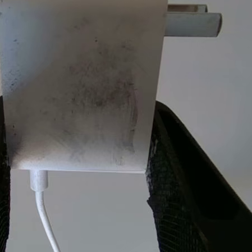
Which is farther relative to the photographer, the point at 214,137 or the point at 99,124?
the point at 214,137

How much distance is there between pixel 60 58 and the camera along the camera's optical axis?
0.11 m

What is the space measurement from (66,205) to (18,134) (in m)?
0.29

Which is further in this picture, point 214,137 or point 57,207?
point 214,137

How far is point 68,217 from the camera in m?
0.39

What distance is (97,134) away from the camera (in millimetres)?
123

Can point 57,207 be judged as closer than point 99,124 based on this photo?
No

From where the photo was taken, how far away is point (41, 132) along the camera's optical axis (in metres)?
0.12

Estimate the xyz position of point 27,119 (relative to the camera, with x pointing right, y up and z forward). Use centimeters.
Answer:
(-3.3, 0.2, 11.8)

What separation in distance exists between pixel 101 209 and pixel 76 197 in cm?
3.2

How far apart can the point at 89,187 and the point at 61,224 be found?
0.162 ft

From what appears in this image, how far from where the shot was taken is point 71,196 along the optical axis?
0.40 metres

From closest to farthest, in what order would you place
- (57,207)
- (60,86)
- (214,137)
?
(60,86)
(57,207)
(214,137)

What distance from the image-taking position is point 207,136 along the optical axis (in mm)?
468

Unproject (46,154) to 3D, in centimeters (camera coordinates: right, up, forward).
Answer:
(-2.7, -1.0, 12.3)

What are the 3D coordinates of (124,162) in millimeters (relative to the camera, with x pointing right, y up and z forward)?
(-1, -12, 127)

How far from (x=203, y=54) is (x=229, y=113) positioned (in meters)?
0.08

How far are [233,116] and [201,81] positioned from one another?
61mm

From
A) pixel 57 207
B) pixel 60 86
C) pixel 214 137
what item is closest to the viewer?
pixel 60 86

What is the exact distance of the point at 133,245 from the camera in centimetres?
42.7

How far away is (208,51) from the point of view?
0.47 metres

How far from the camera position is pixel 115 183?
41.8cm
